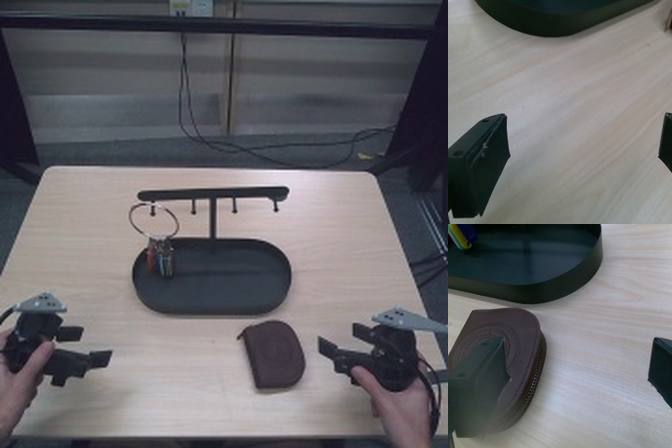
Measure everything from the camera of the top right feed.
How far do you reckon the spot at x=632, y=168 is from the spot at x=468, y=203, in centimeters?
14.2cm
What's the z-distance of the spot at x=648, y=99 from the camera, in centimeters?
20.8cm
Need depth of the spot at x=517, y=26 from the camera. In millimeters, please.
190mm
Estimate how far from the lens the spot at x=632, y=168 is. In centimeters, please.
17.3cm
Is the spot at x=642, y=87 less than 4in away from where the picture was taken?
No
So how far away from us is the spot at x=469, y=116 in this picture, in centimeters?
15.4cm
